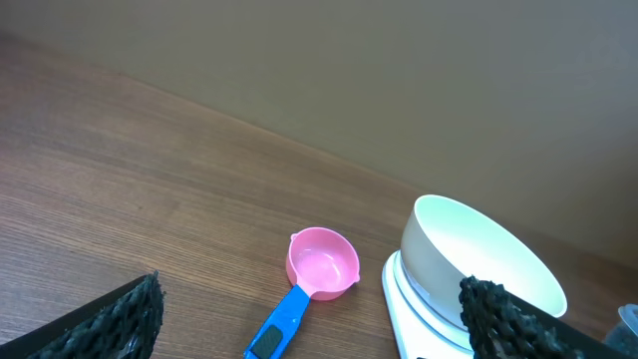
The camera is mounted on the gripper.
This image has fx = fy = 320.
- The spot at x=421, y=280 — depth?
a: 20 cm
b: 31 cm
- b: 31 cm
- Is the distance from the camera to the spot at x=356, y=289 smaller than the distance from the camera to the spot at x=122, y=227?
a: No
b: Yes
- a: No
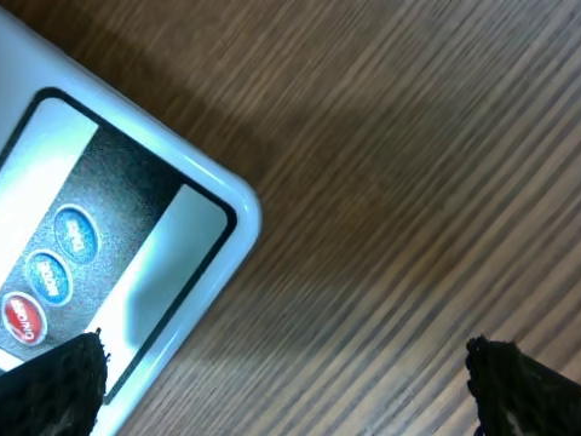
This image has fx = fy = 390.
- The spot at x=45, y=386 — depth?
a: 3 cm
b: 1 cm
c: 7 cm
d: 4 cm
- c: 7 cm
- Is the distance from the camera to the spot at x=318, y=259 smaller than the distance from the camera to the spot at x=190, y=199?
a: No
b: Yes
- a: No
